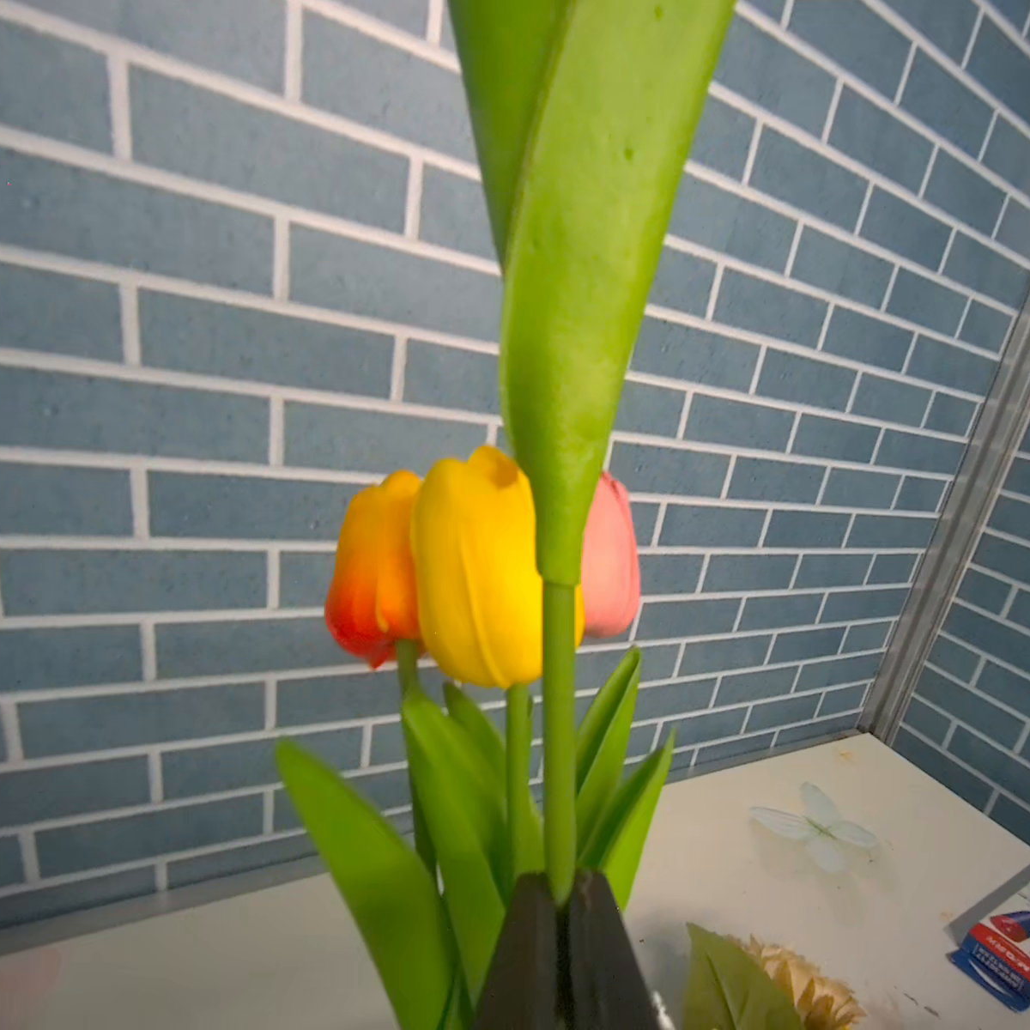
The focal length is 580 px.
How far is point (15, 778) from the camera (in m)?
0.312
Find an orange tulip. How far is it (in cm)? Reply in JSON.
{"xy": [374, 577], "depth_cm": 12.2}
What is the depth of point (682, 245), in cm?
38.3
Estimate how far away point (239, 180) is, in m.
0.268
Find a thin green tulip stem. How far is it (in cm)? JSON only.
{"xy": [557, 595], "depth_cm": 7.7}
